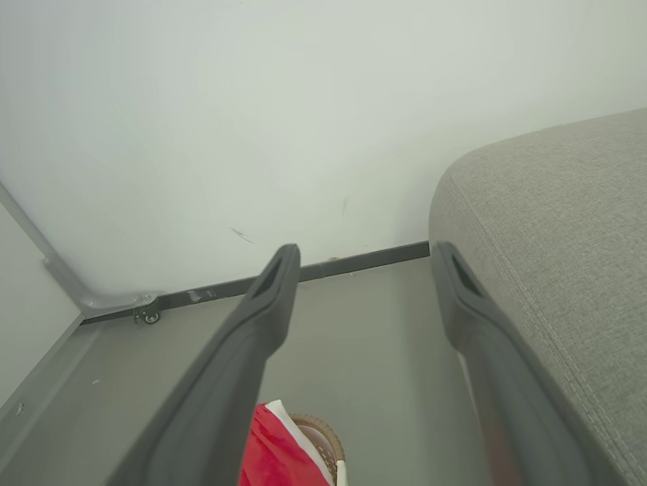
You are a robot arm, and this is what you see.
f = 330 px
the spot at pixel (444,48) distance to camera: 0.596 meters.
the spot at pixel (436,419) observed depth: 0.507 meters.
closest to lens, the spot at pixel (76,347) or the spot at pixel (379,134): The spot at pixel (379,134).
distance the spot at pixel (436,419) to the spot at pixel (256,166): 0.604 meters.
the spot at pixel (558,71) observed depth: 0.594 meters.
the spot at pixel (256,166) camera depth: 0.744 meters.
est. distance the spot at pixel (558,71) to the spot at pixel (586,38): 0.064 meters.
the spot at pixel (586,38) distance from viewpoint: 0.560 meters.
